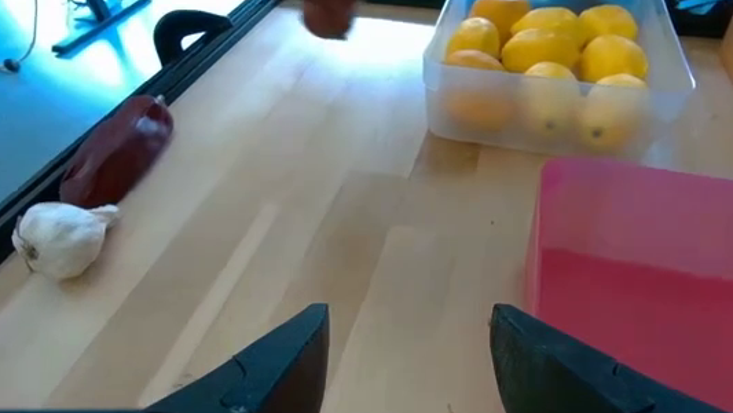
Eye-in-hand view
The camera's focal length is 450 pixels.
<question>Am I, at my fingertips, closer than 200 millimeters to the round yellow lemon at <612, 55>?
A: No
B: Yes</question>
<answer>A</answer>
